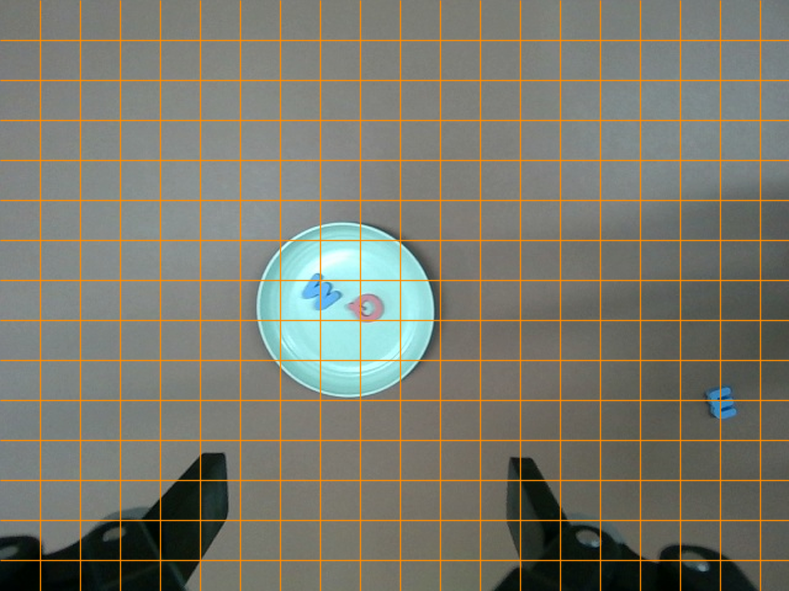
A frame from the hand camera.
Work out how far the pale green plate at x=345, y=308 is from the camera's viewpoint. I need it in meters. 0.556
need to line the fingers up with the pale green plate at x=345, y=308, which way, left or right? left
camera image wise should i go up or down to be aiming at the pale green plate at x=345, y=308 up
